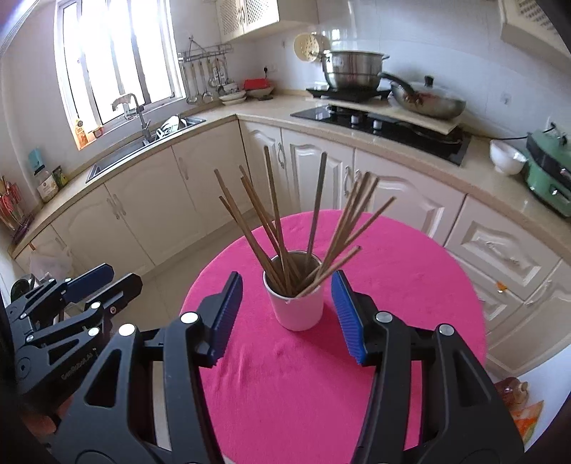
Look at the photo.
Input: Camera-to-round table located at (410, 286) range? Answer in a sentence.
Output: I'd estimate 347 mm.
Input: Next: the white cup located at (298, 307) or point (171, 107), which is closer to the camera? Answer in a sentence.
Output: That would be the white cup located at (298, 307).
Input: More than 1100 mm between the camera and point (209, 225)? Yes or no?
Output: yes
Input: What's the depth of point (307, 46) in this frame? Answer in a sentence.
Output: That's 1134 mm.
Input: Tell me how far into the scene point (133, 116) sits, measured from the camera. Tell me briefly.
Output: 1184 mm.
Input: Okay, point (276, 369) versus point (231, 85): which one's closer to the camera? Answer in a sentence.
Output: Point (276, 369) is closer to the camera.
